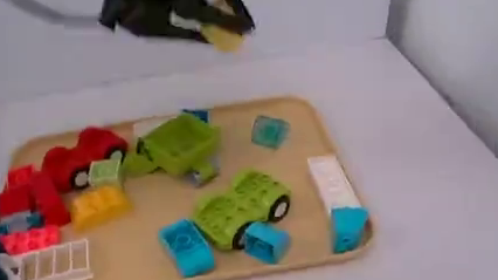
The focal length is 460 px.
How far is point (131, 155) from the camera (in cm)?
52.5
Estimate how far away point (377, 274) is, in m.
0.403
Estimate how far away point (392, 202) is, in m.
0.462
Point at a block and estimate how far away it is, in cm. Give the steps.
Pixel: (186, 246)
Edge pixels: (171, 258), (204, 238)
Span in the image = √((204 − 171)² + (258 − 238)²) = 39 px
Real span ≈ 3.5 cm
Distance from the camera = focal length × real span / span in the image = 460 × 3.5 / 39 = 41.3 cm
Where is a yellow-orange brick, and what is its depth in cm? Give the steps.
Pixel: (103, 204)
Edge pixels: (92, 189), (104, 221)
Span in the image = √((104 − 92)² + (221 − 189)²) = 34 px
Real span ≈ 3.7 cm
Distance from the camera = focal length × real span / span in the image = 460 × 3.7 / 34 = 50.1 cm
